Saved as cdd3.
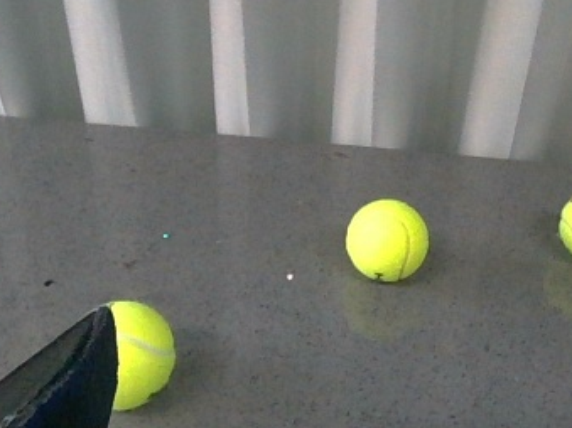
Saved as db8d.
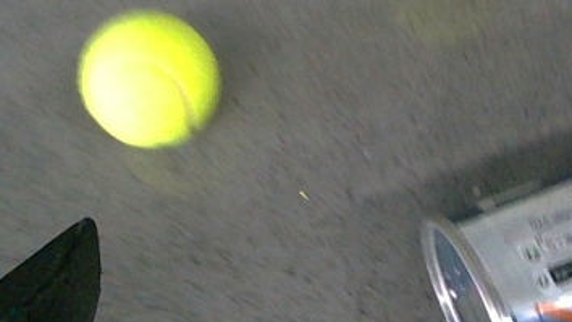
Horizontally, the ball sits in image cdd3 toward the right.
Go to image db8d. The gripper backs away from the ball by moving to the right.
